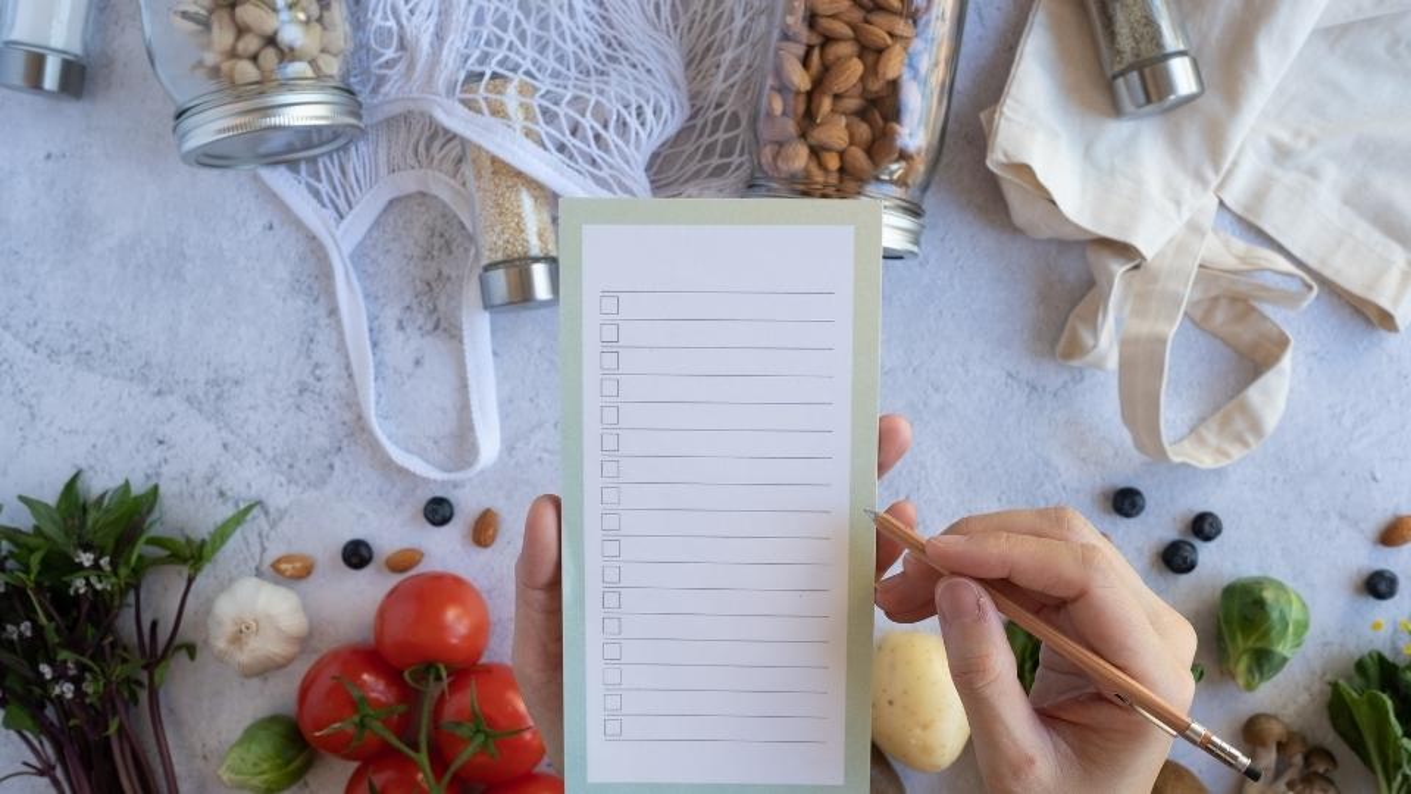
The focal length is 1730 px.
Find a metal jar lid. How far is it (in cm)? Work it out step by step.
Pixel: (268, 124)
Opposite edges: (177, 137), (362, 111)
Span in the image = sqrt((362 - 177)^2 + (137 - 111)^2) = 187 px
Physical span ≈ 8.4 cm
Distance from the camera = focal length * physical span / span in the image = 1730 * 8.4 / 187 = 77.7 cm
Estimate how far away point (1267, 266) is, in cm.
80.4
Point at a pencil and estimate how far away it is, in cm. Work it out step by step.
Pixel: (1089, 663)
Opposite edges: (863, 510), (1257, 778)
Span in the image = sqrt((1257 - 863)^2 + (778 - 510)^2) = 477 px
Physical span ≈ 16.2 cm
Distance from the camera = focal length * physical span / span in the image = 1730 * 16.2 / 477 = 58.8 cm
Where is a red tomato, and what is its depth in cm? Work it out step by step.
Pixel: (341, 705)
Opposite edges: (299, 727), (400, 675)
Span in the image = sqrt((400 - 299)^2 + (727 - 675)^2) = 114 px
Physical span ≈ 5.3 cm
Distance from the camera = focal length * physical span / span in the image = 1730 * 5.3 / 114 = 80.4 cm
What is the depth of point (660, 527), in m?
0.624
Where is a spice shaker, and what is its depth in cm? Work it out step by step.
Pixel: (510, 209)
Opposite edges: (498, 77), (522, 306)
Span in the image = sqrt((522 - 498)^2 + (306 - 77)^2) = 230 px
Physical span ≈ 10.4 cm
Distance from the camera = focal length * physical span / span in the image = 1730 * 10.4 / 230 = 78.2 cm
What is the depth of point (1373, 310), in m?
0.819
